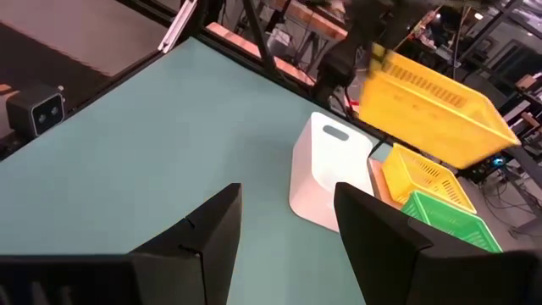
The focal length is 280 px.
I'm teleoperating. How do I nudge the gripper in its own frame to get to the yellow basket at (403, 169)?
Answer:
222 mm to the right; 141 mm down; 340 mm forward
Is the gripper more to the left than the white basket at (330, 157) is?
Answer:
Yes
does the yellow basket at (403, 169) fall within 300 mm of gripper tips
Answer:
No
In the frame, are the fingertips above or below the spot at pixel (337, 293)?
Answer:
Above
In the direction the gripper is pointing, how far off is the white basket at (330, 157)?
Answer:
336 mm
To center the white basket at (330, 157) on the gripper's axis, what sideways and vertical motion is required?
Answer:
92 mm to the right; 117 mm down
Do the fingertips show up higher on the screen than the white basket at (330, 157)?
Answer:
No
